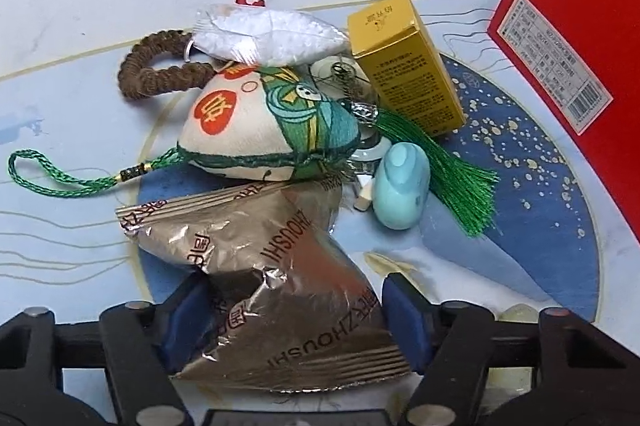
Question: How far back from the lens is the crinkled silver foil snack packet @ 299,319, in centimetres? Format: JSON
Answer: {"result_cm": 12.3}

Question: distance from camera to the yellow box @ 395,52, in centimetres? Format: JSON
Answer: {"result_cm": 18.8}

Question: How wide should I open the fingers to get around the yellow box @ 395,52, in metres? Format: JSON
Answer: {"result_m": 0.032}

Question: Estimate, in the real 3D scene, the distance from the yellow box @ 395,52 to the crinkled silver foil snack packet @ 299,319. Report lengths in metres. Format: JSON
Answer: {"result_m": 0.119}

